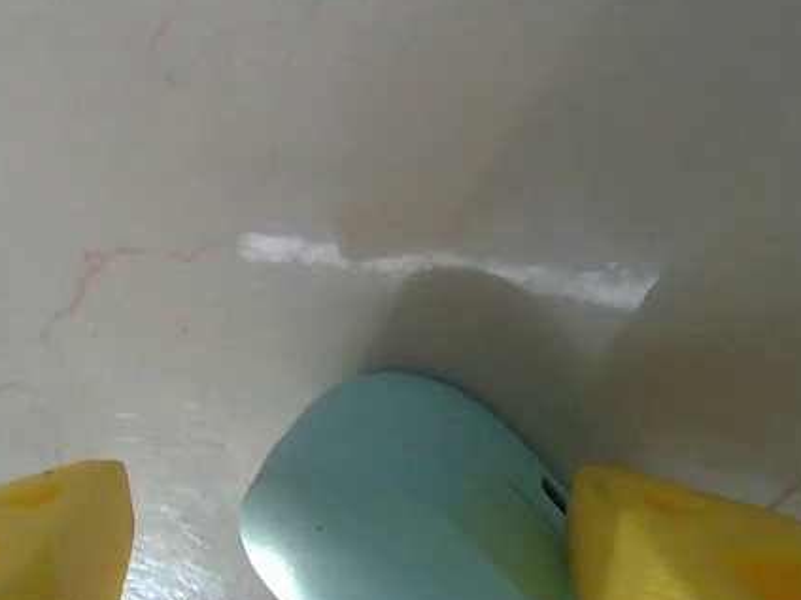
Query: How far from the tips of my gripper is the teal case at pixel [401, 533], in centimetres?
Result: 1.1 cm away.
